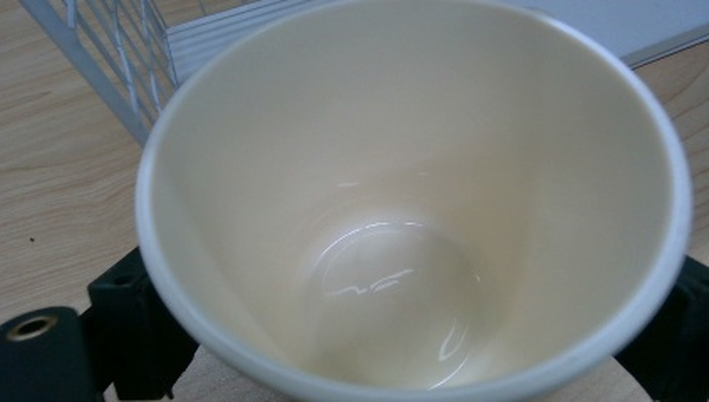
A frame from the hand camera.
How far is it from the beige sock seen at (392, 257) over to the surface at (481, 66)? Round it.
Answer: I can't find the beige sock in this picture.
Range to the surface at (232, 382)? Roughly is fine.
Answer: around 123 millimetres
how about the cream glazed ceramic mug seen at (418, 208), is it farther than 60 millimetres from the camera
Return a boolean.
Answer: true
